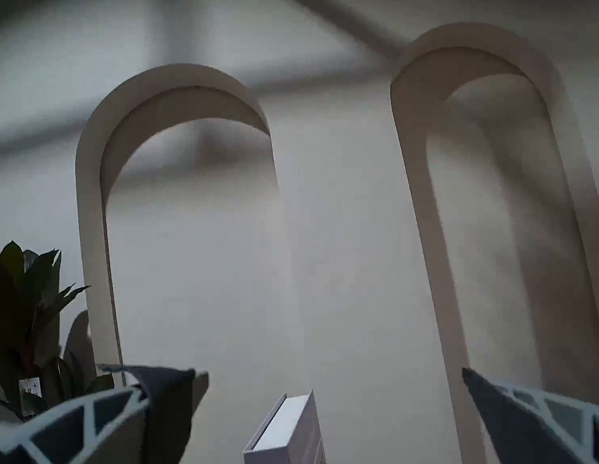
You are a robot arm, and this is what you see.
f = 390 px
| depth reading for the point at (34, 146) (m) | 1.6 |
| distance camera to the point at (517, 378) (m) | 1.5 |
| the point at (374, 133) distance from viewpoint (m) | 1.5 |
